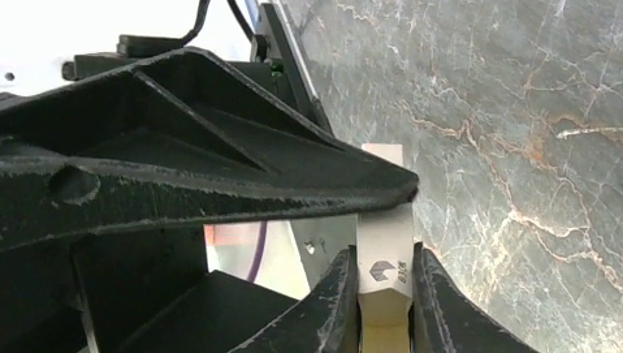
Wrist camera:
Please tell me the depth of pixel (497,252) as seen from the camera. Measure in mm. Roughly is fine. Write numbers in words.
Two hundred eighteen millimetres.
From where the camera sits, does pixel (563,31) lie nearer than pixel (273,67)? (yes/no)
Yes.
How far into the scene is pixel (567,250), counting from the camera (mm)? Roughly is fine. Write numbers in words.
One hundred eighty millimetres.
Find the distance between pixel (567,250) and pixel (563,31). Measure in mm. Roughly is fine. Write numbers in words.
Seventy-four millimetres.
What's the depth to pixel (593,233) (mm)? Roughly is fine. Write numbers in words.
One hundred sixty-nine millimetres.
From pixel (323,140), how far is pixel (273,67) (mm)? Roughly is fine. Write numbers in words.
Three hundred sixteen millimetres.
Could you work out the distance between pixel (135,311) and pixel (593,233) (mm)? Roughly is fine. Write numbers in words.
One hundred forty-eight millimetres.
Please tell me the depth of pixel (135,311) as seen from the camera. Measure in mm. Roughly is fine. Write numbers in words.
One hundred eighty-five millimetres.
